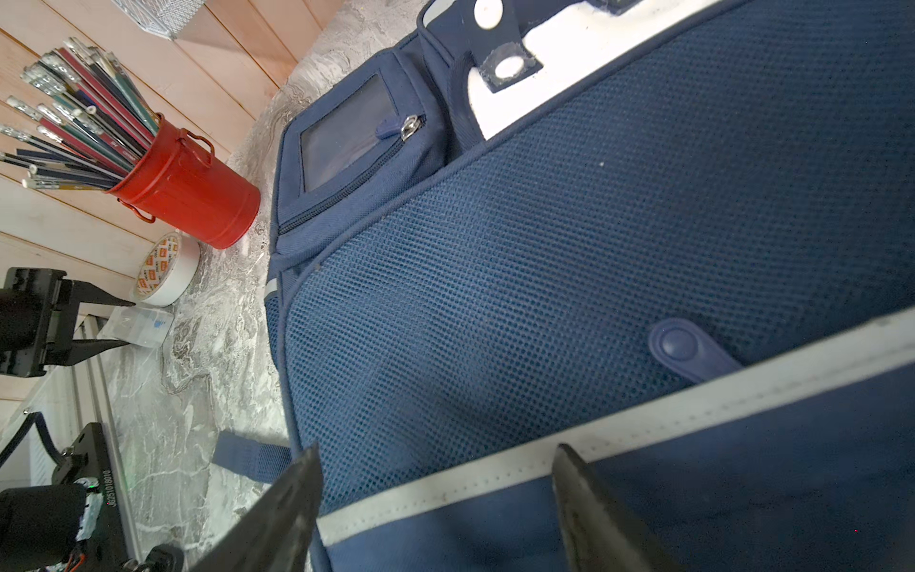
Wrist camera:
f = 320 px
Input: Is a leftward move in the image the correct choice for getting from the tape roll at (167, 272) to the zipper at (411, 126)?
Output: No.
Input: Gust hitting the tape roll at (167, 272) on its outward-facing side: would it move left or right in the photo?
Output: Right.
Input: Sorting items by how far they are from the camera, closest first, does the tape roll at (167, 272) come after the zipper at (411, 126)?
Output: Yes.
